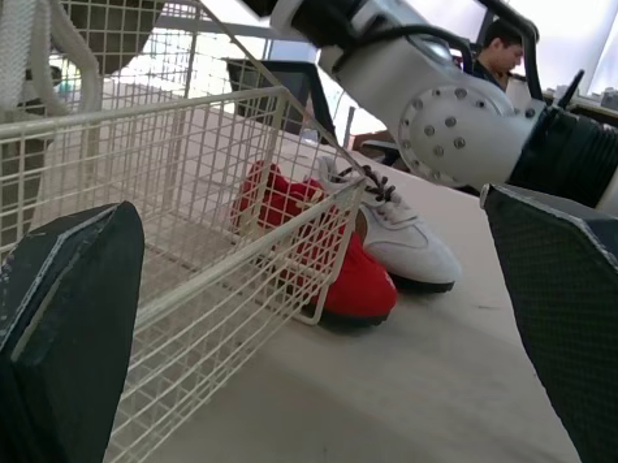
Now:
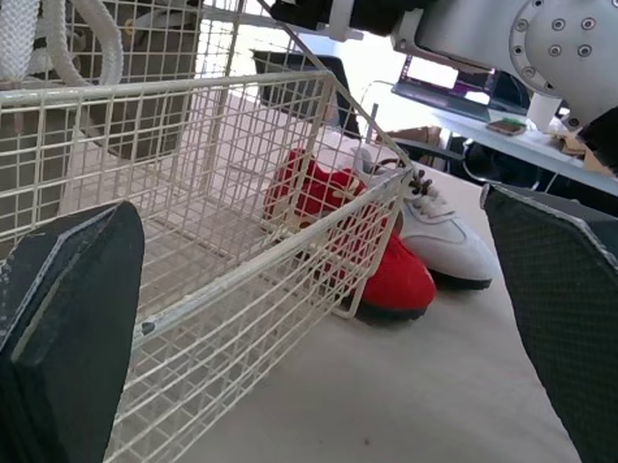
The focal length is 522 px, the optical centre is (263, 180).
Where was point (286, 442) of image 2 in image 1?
[243, 451]
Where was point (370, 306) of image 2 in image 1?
[331, 313]
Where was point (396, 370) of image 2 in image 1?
[356, 375]
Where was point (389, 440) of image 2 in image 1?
[346, 445]
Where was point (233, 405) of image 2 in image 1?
[190, 415]
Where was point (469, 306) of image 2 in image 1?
[432, 310]
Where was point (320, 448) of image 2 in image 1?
[277, 455]
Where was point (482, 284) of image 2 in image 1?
[444, 287]
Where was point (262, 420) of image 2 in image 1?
[219, 430]
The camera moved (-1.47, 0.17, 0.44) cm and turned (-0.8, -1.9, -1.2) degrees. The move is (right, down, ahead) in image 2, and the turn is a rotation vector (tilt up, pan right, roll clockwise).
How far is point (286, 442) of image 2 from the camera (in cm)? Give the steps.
In image 1: (243, 451)
Lens distortion: small
Corrected for the turn = (243, 451) rotated by (0.8, 1.9, 1.2) degrees = (255, 441)
Disparity in x = 255 - 286 = -31 px
Pixels from centre = 255 - 263 = -8 px
Depth = (focal length * move right - pixels from centre * move ahead) / disparity = (522 * (-1.47) - (-8) * 0.44) / (-31) = (-767.34 - (-3.52)) / (-31) = -763.82 / (-31) = 24.6 cm
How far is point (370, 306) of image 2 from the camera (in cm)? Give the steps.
In image 1: (331, 313)
Lens distortion: small
Corrected for the turn = (331, 313) rotated by (0.8, 1.9, 1.2) degrees = (346, 307)
Disparity in x = 346 - 370 = -24 px
Pixels from centre = 346 - 263 = 83 px
Depth = (focal length * move right - pixels from centre * move ahead) / disparity = (522 * (-1.47) - 83 * 0.44) / (-24) = (-767.34 - 36.52) / (-24) = -803.86 / (-24) = 33.5 cm
